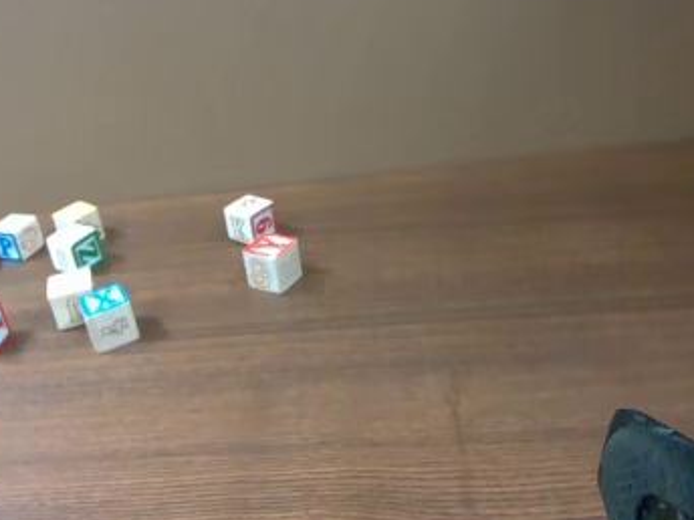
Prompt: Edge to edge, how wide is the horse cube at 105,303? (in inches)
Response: 1.2

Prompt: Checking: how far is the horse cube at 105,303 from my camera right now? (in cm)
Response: 42.6

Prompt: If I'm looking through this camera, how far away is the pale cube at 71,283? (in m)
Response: 0.461

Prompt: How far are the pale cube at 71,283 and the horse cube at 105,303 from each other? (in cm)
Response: 4.9

